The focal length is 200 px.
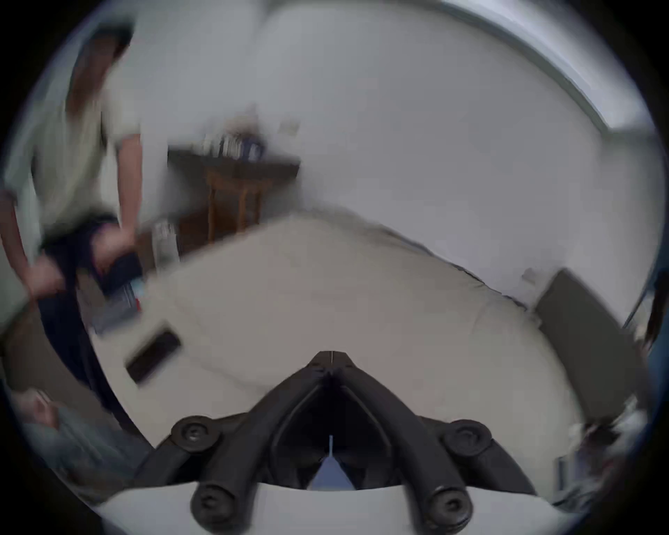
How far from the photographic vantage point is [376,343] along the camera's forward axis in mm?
520

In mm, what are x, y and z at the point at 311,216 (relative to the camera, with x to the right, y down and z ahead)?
(-142, -321, 1184)

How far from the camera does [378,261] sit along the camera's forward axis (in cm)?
94.4

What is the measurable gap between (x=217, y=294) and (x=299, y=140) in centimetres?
129.6

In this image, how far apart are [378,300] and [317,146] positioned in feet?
3.858

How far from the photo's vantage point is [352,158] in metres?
1.218

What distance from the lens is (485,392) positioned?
16.67 inches

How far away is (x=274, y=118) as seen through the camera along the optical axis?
1.235m

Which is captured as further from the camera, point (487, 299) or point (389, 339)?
point (487, 299)

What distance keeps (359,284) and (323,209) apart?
2.637 ft

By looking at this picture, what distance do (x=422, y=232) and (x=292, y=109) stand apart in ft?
4.394

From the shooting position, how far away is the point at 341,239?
40.27 inches

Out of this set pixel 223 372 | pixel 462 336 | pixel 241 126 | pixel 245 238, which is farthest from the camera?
pixel 241 126

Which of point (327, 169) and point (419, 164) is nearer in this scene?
point (419, 164)

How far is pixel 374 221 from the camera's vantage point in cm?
136.6

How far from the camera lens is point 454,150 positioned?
3.164ft

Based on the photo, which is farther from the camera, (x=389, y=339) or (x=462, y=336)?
(x=462, y=336)

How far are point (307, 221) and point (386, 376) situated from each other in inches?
35.37

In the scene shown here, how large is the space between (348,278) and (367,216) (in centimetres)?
76.6

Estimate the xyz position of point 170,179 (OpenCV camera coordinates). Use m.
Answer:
(-1.358, -0.737, 1.160)

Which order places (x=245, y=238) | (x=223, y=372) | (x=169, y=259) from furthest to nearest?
(x=169, y=259)
(x=245, y=238)
(x=223, y=372)

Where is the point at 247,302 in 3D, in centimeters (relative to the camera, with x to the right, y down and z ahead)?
(-23.8, 9.4, 50.3)

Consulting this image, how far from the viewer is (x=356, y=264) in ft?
2.803
